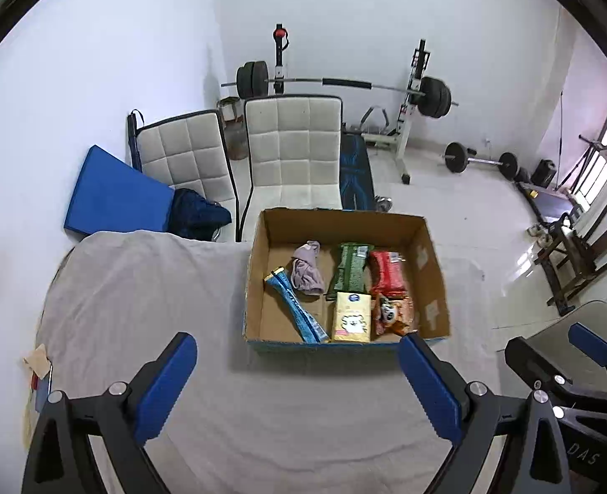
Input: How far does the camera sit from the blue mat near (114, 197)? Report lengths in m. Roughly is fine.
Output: Approximately 0.75 m.
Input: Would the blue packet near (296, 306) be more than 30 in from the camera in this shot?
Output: nope
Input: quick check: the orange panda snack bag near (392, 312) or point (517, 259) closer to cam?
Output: The orange panda snack bag near (392, 312) sits closer.
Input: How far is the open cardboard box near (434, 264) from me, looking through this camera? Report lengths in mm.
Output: The camera is 466 mm from the open cardboard box near (434, 264).
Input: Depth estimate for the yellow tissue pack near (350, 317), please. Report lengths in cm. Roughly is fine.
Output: The depth is 46 cm.
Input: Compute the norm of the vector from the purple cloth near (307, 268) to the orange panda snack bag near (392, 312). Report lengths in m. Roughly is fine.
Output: Around 0.19 m.
